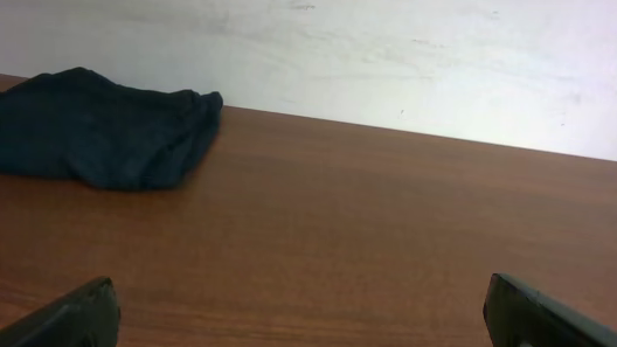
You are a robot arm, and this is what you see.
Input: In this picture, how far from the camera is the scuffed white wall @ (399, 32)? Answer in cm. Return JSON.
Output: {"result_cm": 55.4}
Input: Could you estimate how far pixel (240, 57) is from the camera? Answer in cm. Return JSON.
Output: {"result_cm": 58.2}
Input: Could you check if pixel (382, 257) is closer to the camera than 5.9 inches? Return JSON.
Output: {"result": false}
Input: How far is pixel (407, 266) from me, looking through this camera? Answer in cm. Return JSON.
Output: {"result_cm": 36.1}
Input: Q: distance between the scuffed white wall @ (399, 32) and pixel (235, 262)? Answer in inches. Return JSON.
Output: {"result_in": 16.2}
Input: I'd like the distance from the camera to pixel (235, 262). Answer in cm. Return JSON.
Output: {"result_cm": 33.5}
